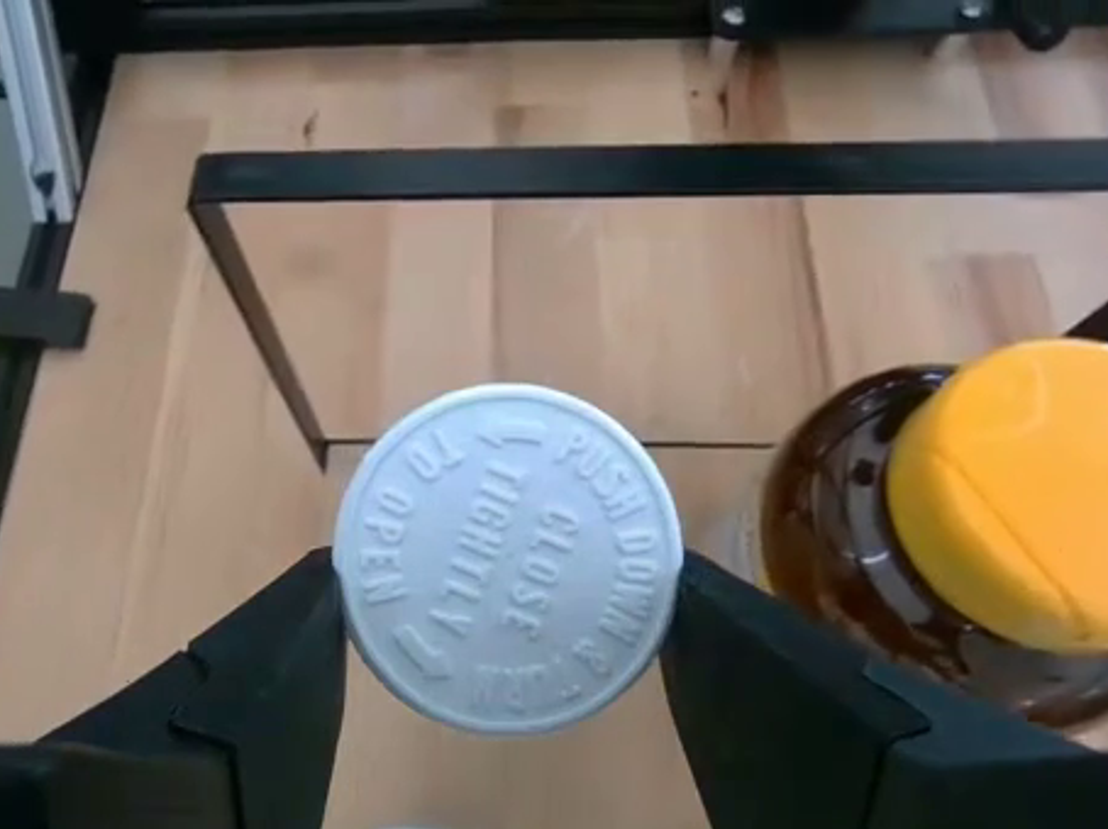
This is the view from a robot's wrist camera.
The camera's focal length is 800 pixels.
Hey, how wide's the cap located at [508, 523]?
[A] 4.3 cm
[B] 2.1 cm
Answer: [A] 4.3 cm
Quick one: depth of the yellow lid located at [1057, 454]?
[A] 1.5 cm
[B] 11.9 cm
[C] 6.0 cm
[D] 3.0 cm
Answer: [B] 11.9 cm
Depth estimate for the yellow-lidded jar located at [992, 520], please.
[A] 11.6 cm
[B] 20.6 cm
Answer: [A] 11.6 cm
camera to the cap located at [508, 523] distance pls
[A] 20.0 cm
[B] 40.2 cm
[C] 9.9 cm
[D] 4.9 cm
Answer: [C] 9.9 cm
